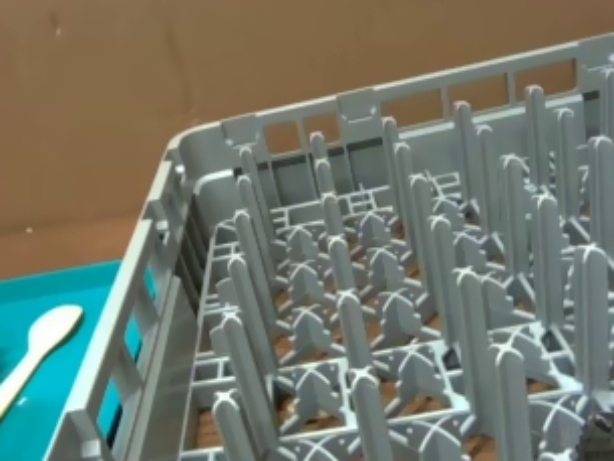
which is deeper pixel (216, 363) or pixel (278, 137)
pixel (278, 137)
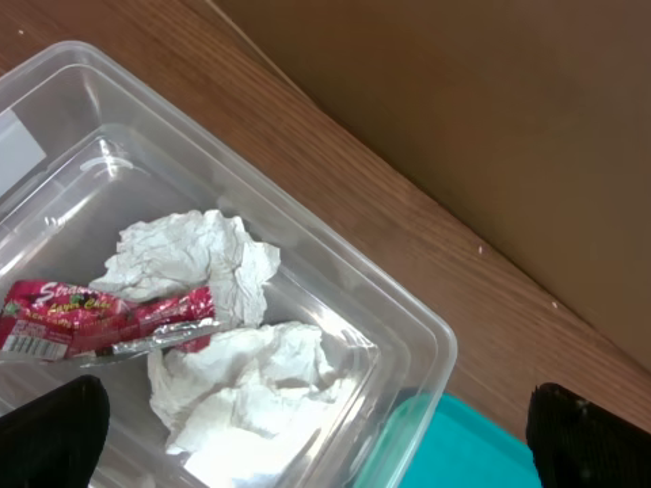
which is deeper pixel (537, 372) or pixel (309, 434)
pixel (537, 372)
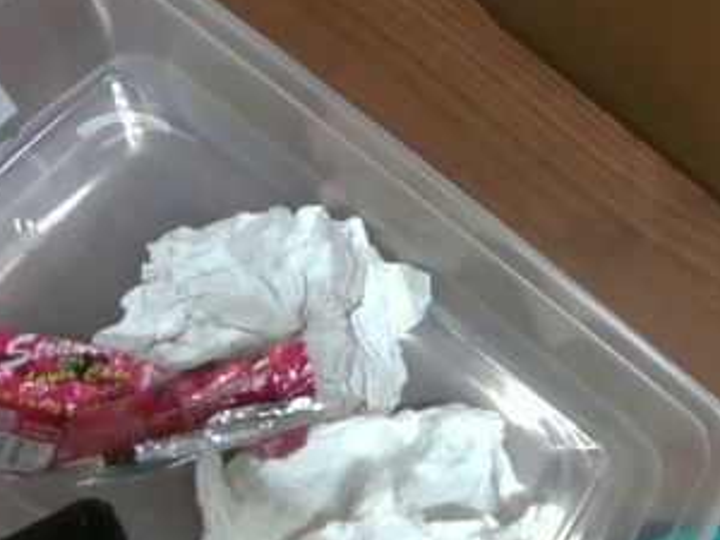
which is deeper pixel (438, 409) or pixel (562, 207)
pixel (562, 207)
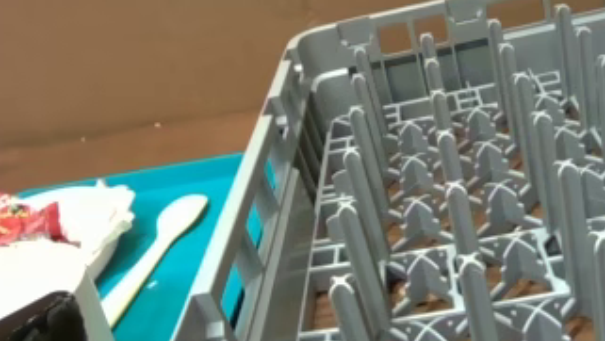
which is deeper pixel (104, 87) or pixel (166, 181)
pixel (104, 87)
